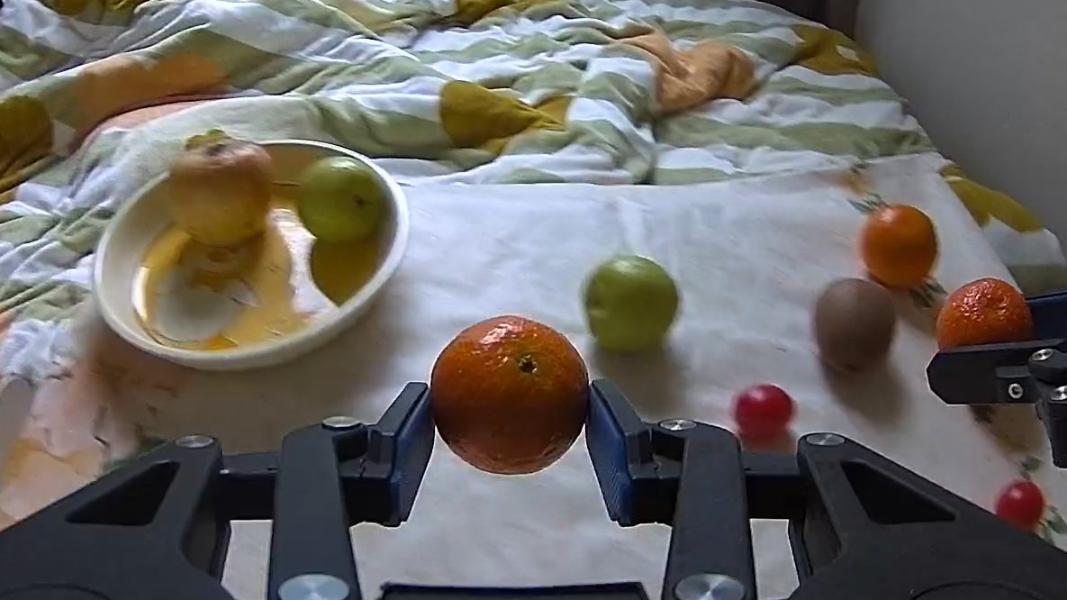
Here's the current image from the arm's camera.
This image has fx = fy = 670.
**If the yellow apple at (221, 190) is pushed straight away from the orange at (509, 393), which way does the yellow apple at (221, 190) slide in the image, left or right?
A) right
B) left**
B

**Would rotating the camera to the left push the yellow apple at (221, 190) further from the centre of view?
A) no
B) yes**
A

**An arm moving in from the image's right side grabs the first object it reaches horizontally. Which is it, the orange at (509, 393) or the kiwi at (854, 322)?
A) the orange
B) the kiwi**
B

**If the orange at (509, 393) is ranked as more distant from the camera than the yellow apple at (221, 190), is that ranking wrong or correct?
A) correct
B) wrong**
B

